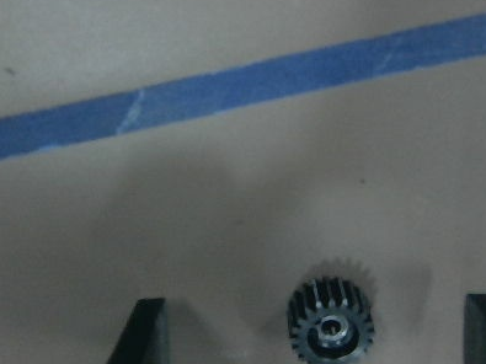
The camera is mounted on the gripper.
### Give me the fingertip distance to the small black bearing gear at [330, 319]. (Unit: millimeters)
approximately 13 millimeters

